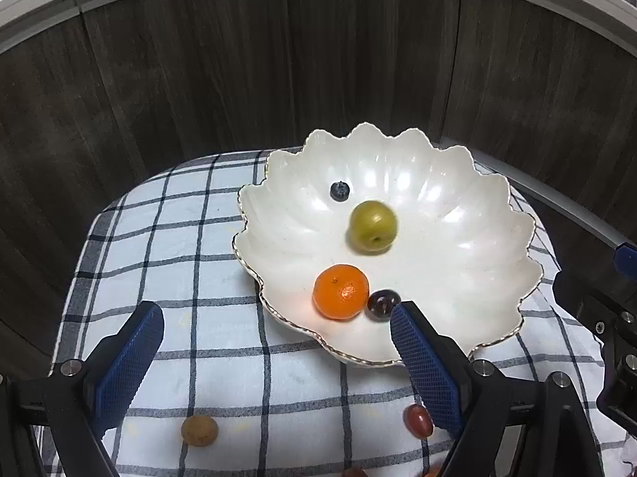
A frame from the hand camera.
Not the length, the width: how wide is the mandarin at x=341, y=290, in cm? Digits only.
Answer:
4.6
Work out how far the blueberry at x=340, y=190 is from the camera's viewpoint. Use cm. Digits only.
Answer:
34.7
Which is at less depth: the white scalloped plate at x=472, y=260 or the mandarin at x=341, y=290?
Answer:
mandarin
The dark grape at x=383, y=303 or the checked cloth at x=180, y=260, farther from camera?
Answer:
checked cloth
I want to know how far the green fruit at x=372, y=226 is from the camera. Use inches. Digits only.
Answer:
11.1
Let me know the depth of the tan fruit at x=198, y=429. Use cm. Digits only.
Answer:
18.1
